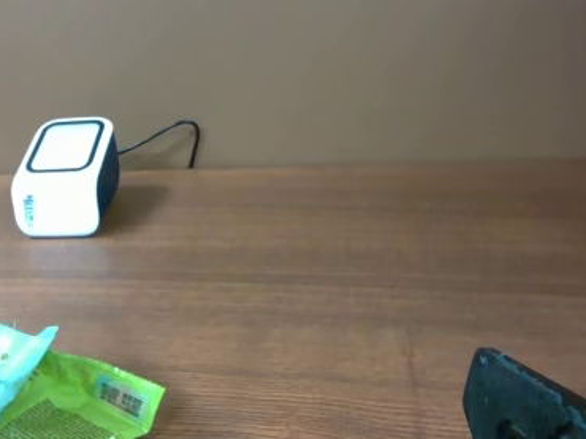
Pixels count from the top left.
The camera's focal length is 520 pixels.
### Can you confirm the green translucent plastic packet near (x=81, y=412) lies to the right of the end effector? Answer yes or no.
No.

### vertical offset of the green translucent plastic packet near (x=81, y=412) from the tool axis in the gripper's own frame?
17.1 cm down.

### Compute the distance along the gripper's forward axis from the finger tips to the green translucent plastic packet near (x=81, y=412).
13.9 cm.

